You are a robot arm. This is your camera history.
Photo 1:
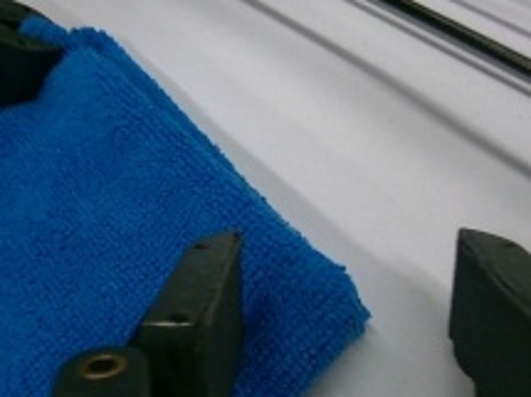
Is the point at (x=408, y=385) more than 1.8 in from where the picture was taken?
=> Yes
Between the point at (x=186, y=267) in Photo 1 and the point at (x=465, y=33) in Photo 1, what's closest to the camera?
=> The point at (x=186, y=267) in Photo 1
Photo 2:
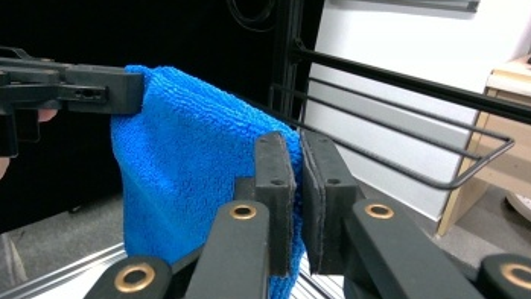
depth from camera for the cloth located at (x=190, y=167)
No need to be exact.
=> 6 in
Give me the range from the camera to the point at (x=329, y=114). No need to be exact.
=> 66 in
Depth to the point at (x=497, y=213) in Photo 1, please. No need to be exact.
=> 5 in
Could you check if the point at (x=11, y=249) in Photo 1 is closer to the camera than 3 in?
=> No
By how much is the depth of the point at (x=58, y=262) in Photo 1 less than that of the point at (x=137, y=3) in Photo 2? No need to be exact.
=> 38 in
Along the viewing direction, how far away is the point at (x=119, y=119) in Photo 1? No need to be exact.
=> 6 in
